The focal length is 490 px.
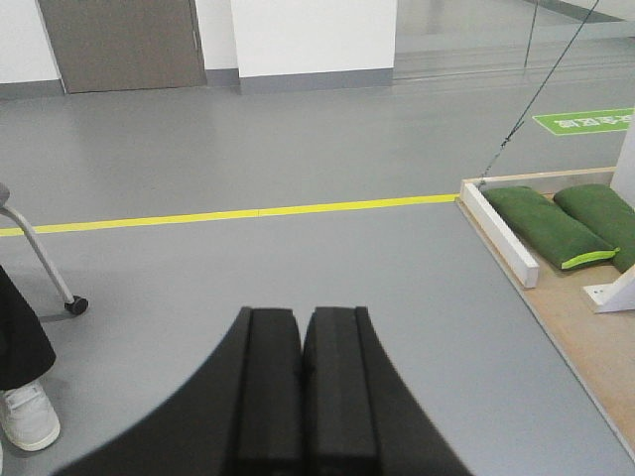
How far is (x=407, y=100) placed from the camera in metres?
2.843

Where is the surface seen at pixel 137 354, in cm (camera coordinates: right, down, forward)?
(-44.2, 36.6, 129.7)

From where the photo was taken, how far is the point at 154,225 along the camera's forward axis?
182.6cm

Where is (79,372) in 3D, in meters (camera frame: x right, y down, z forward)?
(-0.575, 0.401, 1.258)

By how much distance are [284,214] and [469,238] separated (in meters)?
0.668

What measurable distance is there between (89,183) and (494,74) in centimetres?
250.2

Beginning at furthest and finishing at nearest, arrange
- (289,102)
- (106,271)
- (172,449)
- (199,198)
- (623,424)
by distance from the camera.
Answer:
1. (289,102)
2. (199,198)
3. (106,271)
4. (623,424)
5. (172,449)

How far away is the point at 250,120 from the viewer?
2.699 meters

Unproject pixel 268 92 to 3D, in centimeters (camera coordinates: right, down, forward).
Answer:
(-22.8, -77.4, 306.5)

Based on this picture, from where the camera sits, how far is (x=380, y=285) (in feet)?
4.843

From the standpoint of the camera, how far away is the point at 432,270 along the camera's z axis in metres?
1.524

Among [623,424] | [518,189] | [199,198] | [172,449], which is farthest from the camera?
[199,198]

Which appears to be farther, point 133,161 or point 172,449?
point 133,161

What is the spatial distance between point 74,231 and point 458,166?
1.571m

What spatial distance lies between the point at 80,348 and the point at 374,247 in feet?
3.042

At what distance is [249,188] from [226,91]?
1312mm

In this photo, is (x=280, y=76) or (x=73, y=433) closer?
(x=73, y=433)

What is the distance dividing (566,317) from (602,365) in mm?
162

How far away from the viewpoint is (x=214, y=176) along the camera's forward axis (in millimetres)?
2152

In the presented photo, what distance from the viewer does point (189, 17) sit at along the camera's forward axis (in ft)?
9.948

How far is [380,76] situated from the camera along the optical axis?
10.087ft

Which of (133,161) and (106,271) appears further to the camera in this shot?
(133,161)

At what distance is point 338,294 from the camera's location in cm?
145.0
